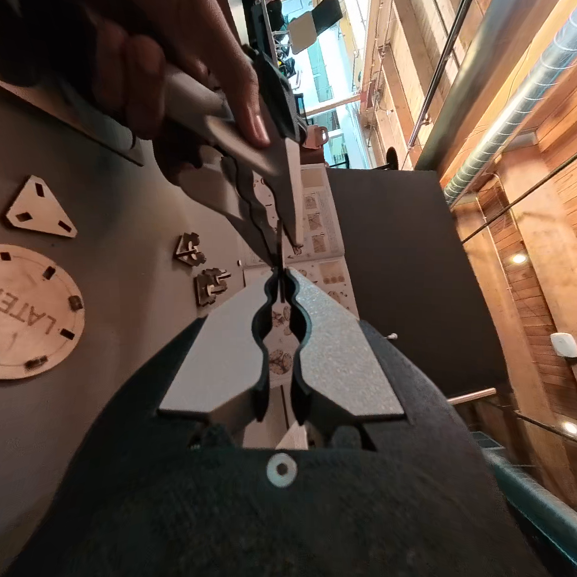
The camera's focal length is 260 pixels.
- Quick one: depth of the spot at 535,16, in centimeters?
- Roughly 210.3 centimeters
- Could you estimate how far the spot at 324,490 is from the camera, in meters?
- Roughly 0.047 meters
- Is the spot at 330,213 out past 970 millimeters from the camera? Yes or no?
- No
